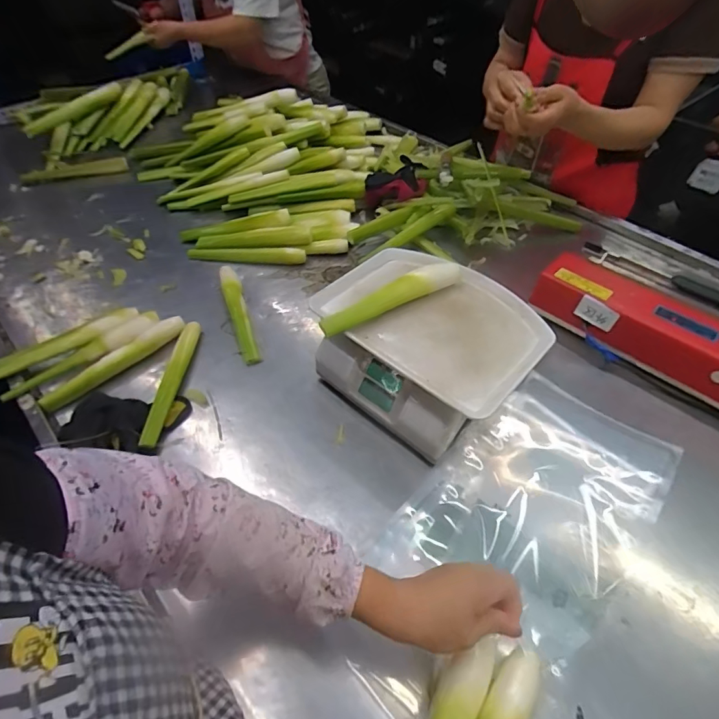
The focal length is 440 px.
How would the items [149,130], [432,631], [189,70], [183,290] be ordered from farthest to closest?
[189,70]
[149,130]
[183,290]
[432,631]

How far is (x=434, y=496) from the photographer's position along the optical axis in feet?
1.87

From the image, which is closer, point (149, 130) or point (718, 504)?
point (718, 504)

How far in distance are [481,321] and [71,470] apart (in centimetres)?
49.7

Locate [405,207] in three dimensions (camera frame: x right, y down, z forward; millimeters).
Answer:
(94, -310, 906)

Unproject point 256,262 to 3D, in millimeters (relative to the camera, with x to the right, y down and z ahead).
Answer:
(-203, -192, 875)

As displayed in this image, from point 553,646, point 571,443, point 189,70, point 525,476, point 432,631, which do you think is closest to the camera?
point 432,631

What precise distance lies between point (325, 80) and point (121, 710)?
65.85 inches

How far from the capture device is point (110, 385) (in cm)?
69.0

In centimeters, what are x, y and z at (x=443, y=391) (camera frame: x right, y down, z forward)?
(10.1, 3.9, 53.7)

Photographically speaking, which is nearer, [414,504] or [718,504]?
[414,504]

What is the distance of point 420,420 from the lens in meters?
0.58

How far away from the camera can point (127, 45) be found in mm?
1179

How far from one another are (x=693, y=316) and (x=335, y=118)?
90.1 centimetres

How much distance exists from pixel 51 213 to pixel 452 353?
982mm

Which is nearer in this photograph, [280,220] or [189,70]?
[280,220]

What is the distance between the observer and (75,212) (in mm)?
1018

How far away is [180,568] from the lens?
364 millimetres

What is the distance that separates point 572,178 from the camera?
924 millimetres

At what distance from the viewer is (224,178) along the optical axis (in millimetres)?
1012

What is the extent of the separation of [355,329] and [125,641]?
0.42 metres

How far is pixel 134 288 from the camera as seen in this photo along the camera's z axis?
0.83 meters

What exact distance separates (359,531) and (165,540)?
256mm
